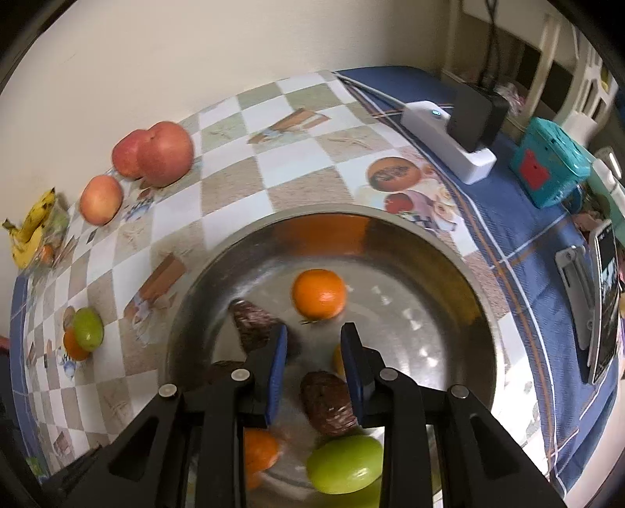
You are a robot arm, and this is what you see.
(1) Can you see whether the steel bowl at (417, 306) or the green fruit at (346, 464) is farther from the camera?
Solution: steel bowl
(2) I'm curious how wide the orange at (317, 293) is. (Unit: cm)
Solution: 3.4
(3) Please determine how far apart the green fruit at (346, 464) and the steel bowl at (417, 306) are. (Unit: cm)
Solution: 11.7
